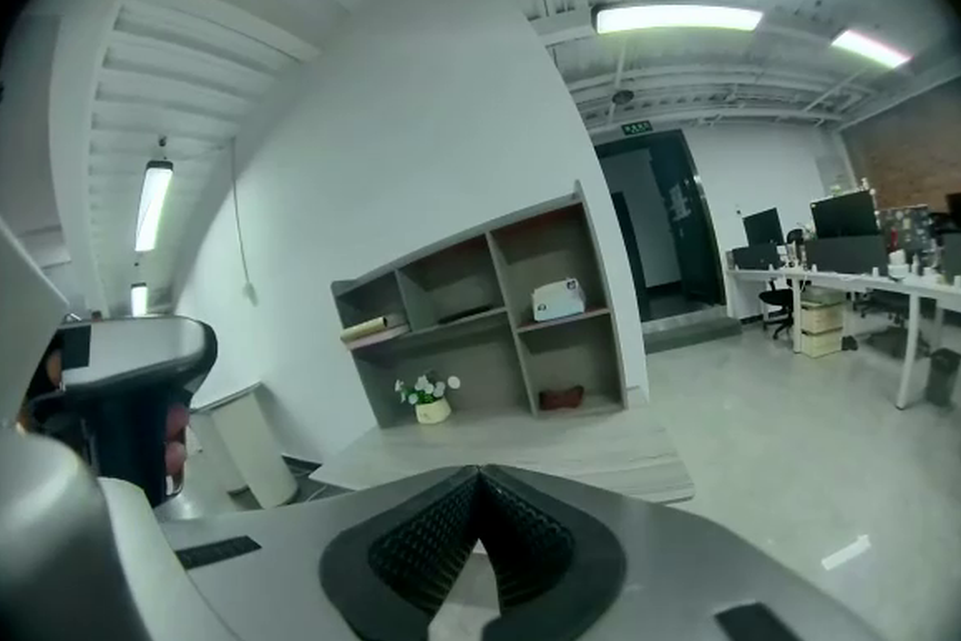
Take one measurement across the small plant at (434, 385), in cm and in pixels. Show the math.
Physical size ≈ 21.7 cm
Endpoints: (399, 396), (458, 379)
Size in pixels = √((458 − 399)² + (396 − 379)²) = 61 px
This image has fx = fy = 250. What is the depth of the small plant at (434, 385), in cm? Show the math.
Distance = focal length × physical size ÷ size in pixels = 250 × 21.7 ÷ 61 = 88.9 cm
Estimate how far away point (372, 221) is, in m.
0.834
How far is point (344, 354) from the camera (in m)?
1.015
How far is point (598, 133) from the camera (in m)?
2.282
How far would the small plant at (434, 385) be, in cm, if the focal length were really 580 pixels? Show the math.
Distance = focal length × physical size ÷ size in pixels = 580 × 21.7 ÷ 61 = 206.3 cm
